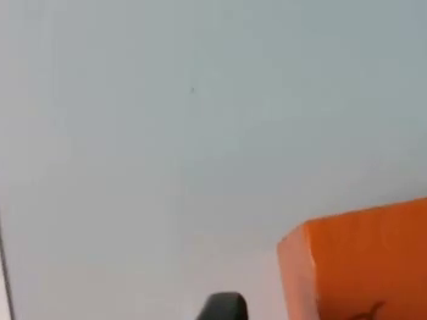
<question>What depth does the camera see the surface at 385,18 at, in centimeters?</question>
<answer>20.2 cm.</answer>
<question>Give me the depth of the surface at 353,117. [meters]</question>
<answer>0.195 m.</answer>
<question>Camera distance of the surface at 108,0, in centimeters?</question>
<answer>19.8 cm.</answer>
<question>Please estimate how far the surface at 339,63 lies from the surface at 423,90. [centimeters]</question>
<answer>2.4 cm.</answer>
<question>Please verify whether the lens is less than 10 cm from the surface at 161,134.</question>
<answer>No.</answer>
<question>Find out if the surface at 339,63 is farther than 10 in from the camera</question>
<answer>No.</answer>
